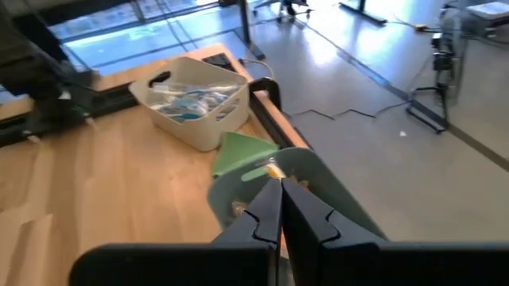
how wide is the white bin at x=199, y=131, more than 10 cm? Yes
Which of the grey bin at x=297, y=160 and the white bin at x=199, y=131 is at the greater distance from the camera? The white bin
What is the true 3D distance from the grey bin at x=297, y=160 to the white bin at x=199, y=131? 0.171 m
